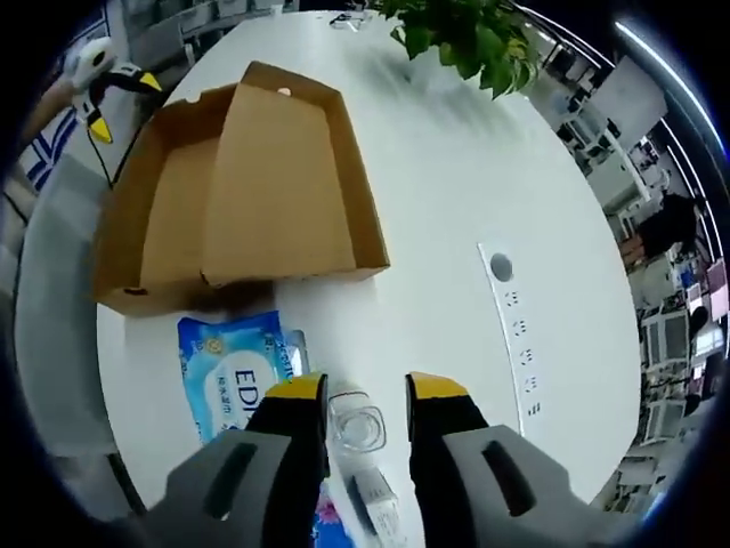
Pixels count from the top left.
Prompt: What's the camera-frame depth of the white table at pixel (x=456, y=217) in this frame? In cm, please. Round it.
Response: about 31cm

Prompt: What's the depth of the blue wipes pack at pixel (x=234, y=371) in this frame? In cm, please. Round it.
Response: about 17cm

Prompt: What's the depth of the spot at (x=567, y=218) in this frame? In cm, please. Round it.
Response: about 38cm

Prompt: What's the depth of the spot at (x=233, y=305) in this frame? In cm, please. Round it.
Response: about 23cm

